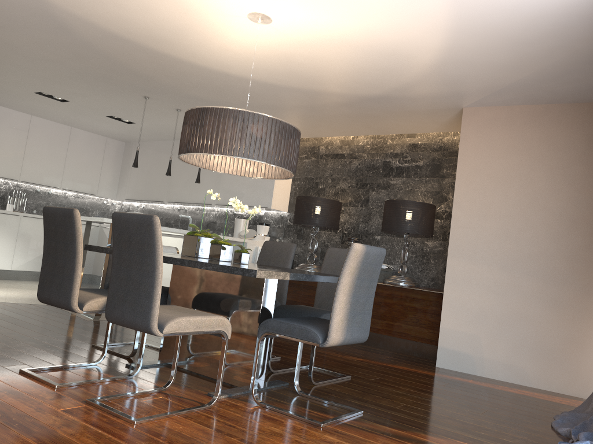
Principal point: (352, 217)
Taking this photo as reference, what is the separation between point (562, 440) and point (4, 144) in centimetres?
814

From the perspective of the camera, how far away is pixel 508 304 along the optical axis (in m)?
4.52

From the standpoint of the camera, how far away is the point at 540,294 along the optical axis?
4.41 m

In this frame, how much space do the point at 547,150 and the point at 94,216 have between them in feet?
25.5

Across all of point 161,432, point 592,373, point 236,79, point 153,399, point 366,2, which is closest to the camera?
point 161,432

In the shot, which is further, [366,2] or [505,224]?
[505,224]

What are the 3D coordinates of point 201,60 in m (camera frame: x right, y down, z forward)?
(-1.37, -1.41, 4.61)

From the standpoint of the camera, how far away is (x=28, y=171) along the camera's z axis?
25.5ft

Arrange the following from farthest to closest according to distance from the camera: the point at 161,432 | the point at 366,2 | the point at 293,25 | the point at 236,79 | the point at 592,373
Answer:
the point at 236,79 > the point at 592,373 > the point at 293,25 > the point at 366,2 > the point at 161,432

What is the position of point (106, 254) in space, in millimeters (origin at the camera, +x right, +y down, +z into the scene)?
(-2430, 374, 5037)

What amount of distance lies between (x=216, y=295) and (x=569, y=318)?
289cm

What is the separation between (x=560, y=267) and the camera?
4365 mm

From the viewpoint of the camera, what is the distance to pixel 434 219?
5773 mm

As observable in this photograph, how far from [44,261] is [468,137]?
12.0 feet

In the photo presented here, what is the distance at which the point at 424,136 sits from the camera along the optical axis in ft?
20.5

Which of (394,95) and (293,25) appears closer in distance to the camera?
(293,25)

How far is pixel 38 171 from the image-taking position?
7898mm

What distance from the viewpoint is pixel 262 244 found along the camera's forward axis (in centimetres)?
687

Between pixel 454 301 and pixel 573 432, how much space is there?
1907 mm

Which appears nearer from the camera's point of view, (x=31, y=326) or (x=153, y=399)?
(x=153, y=399)

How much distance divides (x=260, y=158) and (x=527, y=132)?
2653 mm

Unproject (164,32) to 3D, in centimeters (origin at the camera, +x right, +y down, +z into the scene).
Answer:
(-150, -148, 407)

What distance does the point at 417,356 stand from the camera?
517 cm
